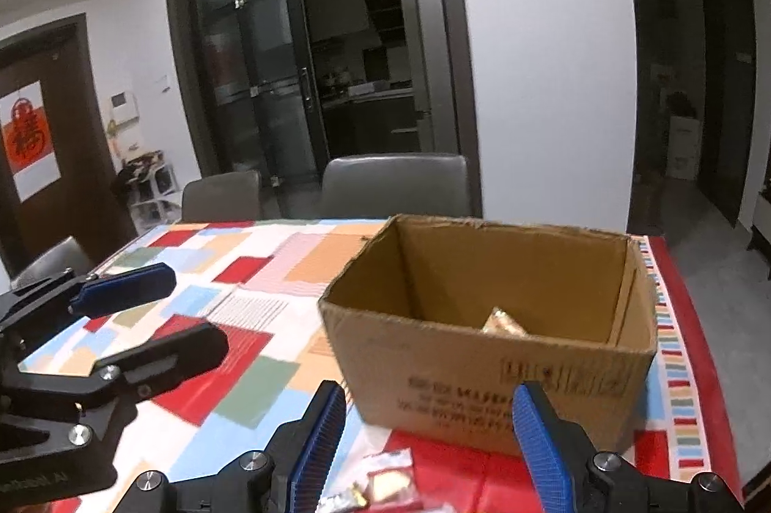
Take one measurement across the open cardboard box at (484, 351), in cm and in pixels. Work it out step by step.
True span: about 20.2 cm
Edge pixels: (476, 449), (496, 223)
Apparent span = sqrt((496 - 476)^2 + (449 - 223)^2) = 227 px
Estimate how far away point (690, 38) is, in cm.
219.8
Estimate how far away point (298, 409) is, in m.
0.372
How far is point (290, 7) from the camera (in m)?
1.252
